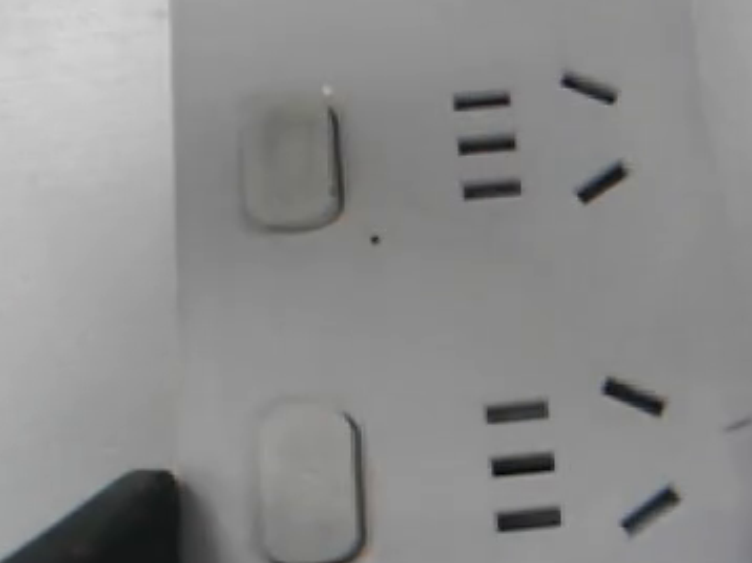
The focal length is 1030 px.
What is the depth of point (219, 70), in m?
0.129
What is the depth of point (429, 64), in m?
0.129
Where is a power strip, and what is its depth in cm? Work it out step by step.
Position in the image: (484, 538)
Edge pixels: (182, 322), (734, 308)
Span in pixels = sqrt((734 - 182)^2 + (322 - 308)^2) = 552 px
True span: about 6.4 cm
Depth = focal length * true span / span in pixels = 1030 * 6.4 / 552 = 11.9 cm
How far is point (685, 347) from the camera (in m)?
0.119
